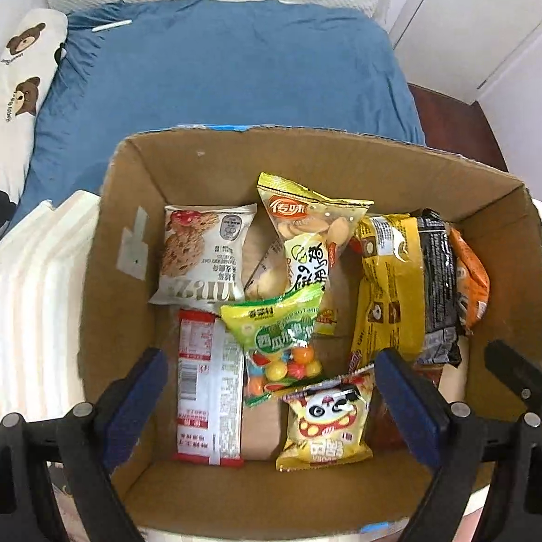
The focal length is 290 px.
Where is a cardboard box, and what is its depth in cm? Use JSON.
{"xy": [193, 154], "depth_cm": 17.6}
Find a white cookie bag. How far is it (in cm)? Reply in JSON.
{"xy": [205, 254], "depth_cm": 21.9}
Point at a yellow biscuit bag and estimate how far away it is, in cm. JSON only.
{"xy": [310, 229], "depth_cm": 20.4}
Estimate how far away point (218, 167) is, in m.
0.191
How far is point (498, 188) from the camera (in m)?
0.182
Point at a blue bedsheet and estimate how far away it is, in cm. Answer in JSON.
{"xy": [230, 65], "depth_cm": 76.0}
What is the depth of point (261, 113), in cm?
74.2
